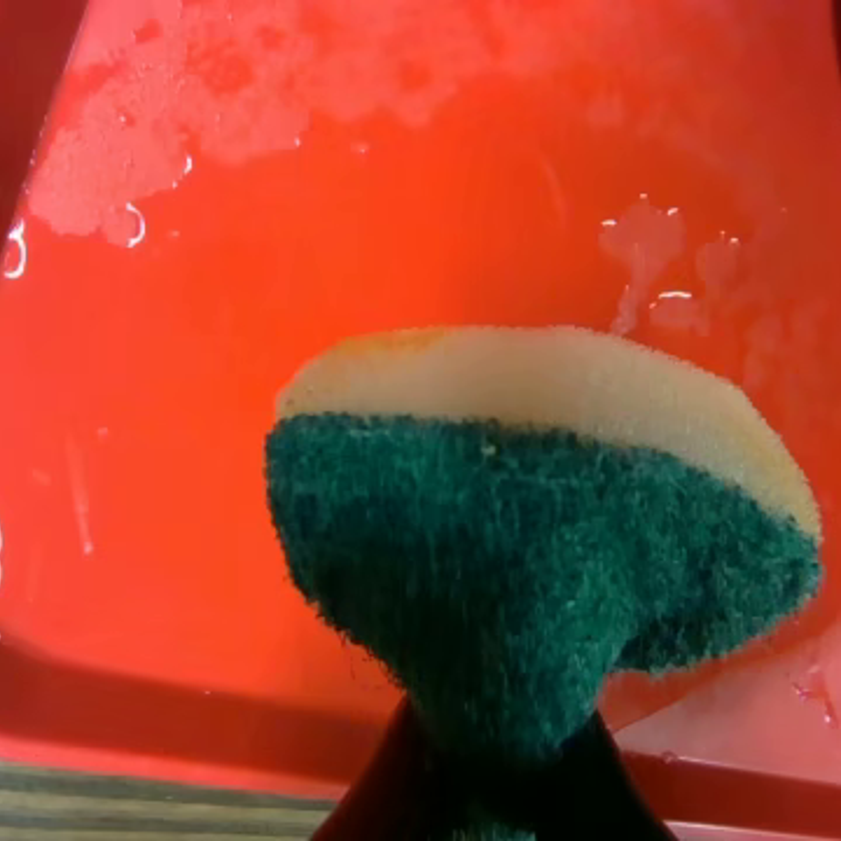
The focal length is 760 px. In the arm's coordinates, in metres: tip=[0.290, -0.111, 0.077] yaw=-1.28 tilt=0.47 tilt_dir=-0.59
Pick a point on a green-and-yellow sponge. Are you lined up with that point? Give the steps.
Green-and-yellow sponge: at (536, 526)
Spot straight below the gripper: (357, 508)
Gap right in the picture ~ -0.005 m (measured in the arm's xy plane; from this camera angle, the point appears right of the landing spot)
Gap up in the picture ~ 0.028 m (measured in the arm's xy plane; from this camera angle, the point appears below the landing spot)
Picture right, in the arm's axes = (cos(yaw), sin(yaw)) = (cos(-1.28), sin(-1.28)) = (0.287, -0.958)
Picture up, in the arm's axes = (-sin(yaw), cos(yaw)) = (0.958, 0.287)
Move = gap right * picture right + gap up * picture up = -0.005 * (0.287, -0.958) + 0.028 * (0.958, 0.287) = (0.025, 0.013) m
New position = tip + move = (0.290, -0.111) + (0.025, 0.013) = (0.315, -0.098) m
Length of the move = sqrt(0.025**2 + 0.013**2) = 0.028 m
Lined up (within 0.02 m)? 0.028 >= 0.02, so no
